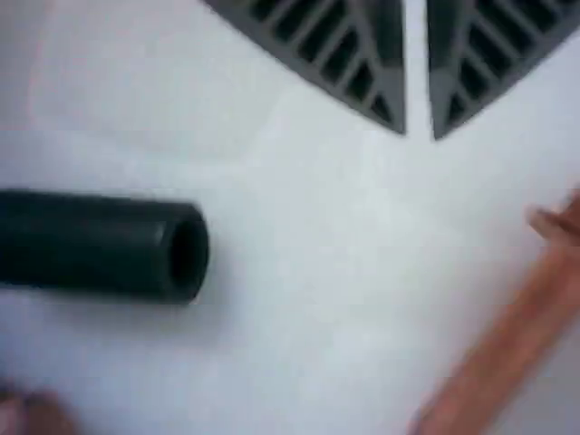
depth of point x=208, y=296
Use cm. Round it. Tell me briefly.

17 cm, roughly.

Could you tell me how far apart point x=208, y=296 and point x=72, y=419 really are, in cm? Round it. Answer in a sentence.

It's about 8 cm.

Find the distance between point x=72, y=419 and the camera. Use cm. Round it. Answer in a sentence.

The depth is 17 cm.

